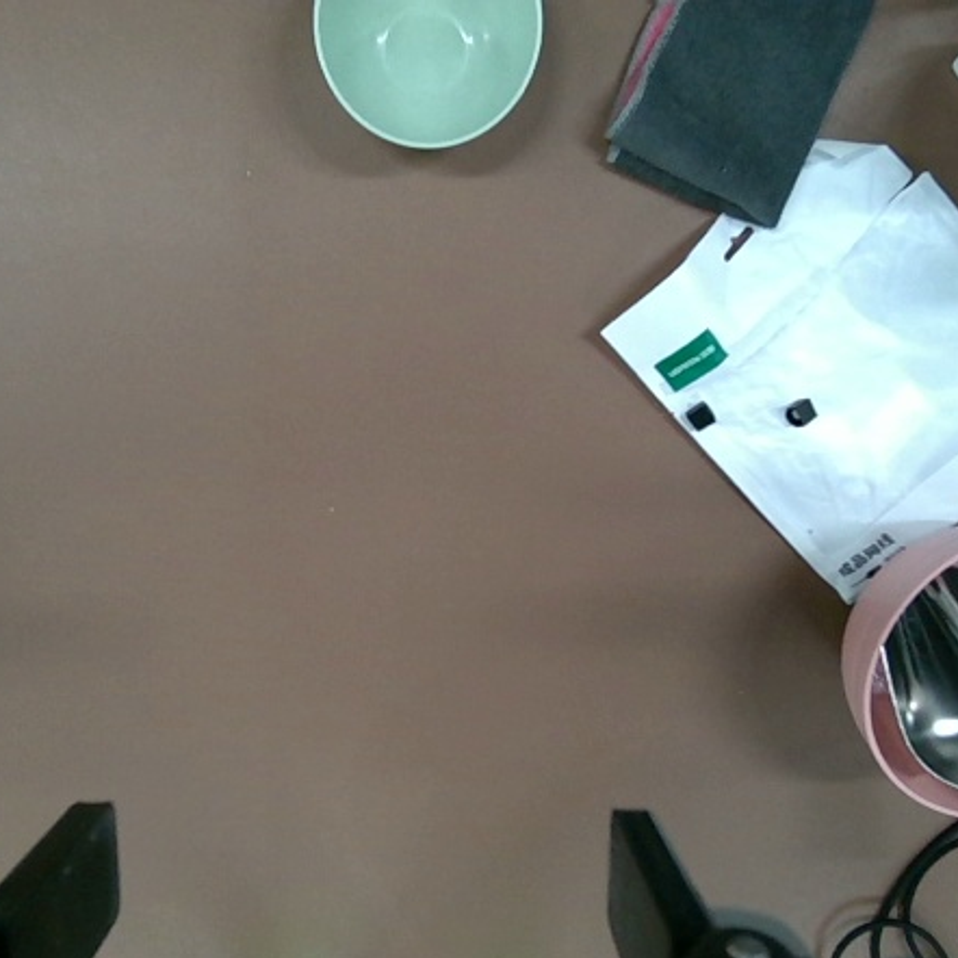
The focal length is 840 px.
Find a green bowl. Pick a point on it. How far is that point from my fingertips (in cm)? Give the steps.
Where the fingertips would meet: pixel (370, 829), depth ≈ 16.4 cm
Green bowl: pixel (428, 74), depth ≈ 48.0 cm
Ahead = object depth - fingertip depth = 48.0 - 16.4 = 31.6 cm
Right of the fingertips ≈ 1.2 cm
Down from the fingertips ≈ -31.8 cm
Total distance = √(ahead² + right² + down²) = √(31.6² + 1.2² + (-31.8)²) = 44.8 cm
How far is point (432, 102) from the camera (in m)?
0.481
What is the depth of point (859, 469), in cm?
55.6
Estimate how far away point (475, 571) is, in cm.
57.3
